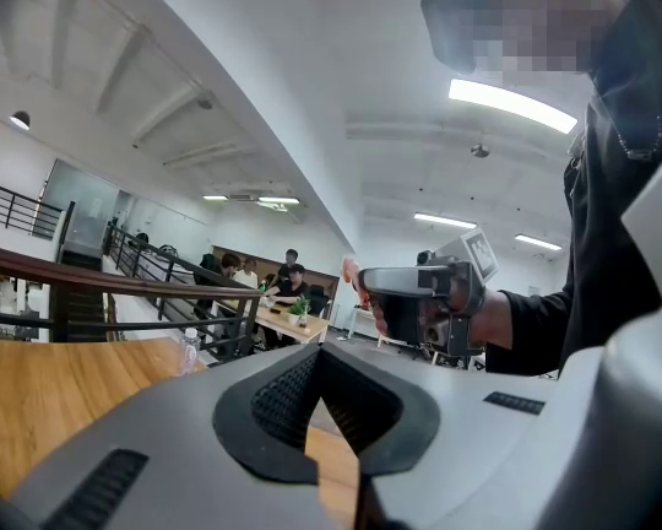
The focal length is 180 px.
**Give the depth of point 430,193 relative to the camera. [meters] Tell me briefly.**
2.58 metres from the camera.

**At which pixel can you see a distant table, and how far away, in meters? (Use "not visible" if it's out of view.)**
310,330, 1.27 metres

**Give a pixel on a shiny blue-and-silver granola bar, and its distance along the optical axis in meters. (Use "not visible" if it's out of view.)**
not visible

